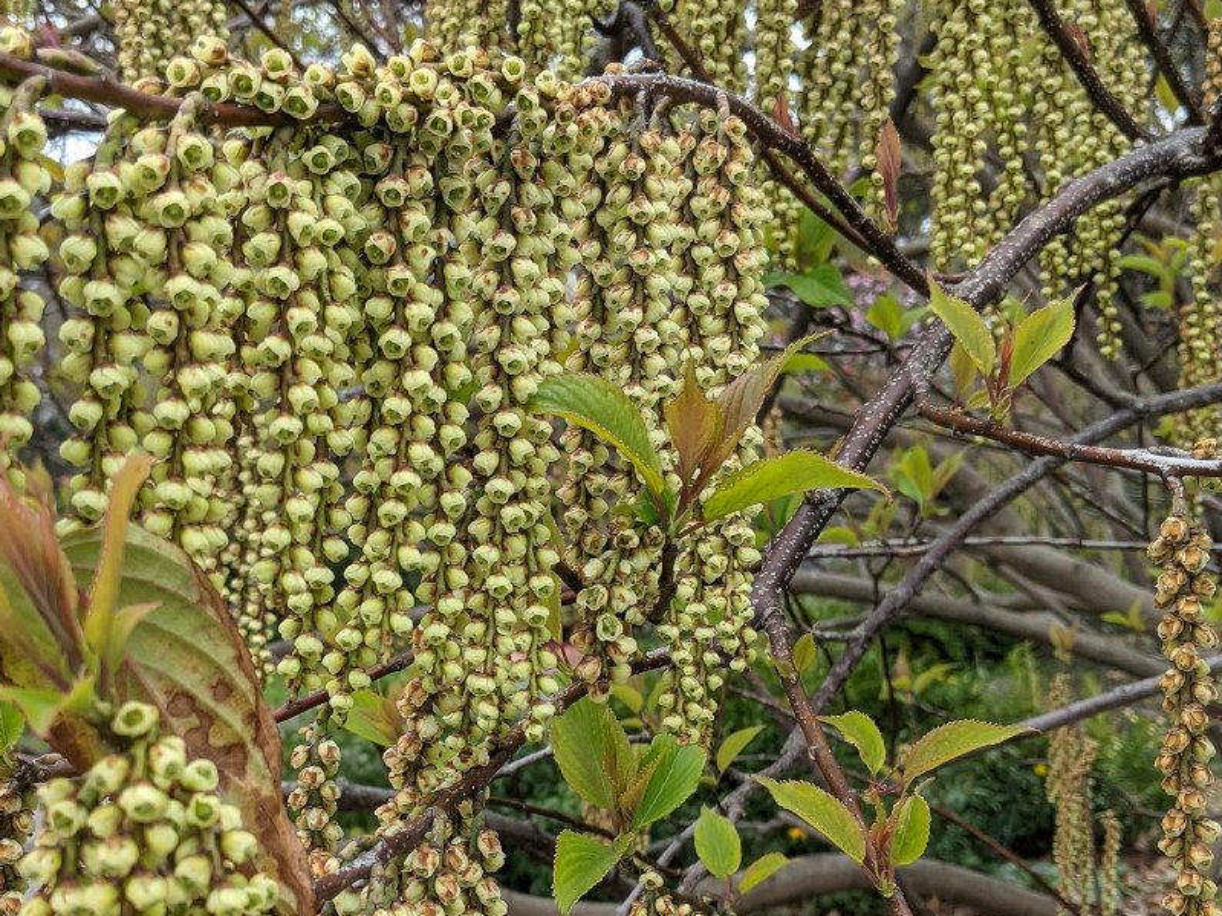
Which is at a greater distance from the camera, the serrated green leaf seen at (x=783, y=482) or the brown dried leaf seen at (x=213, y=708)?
The more distant is the serrated green leaf.
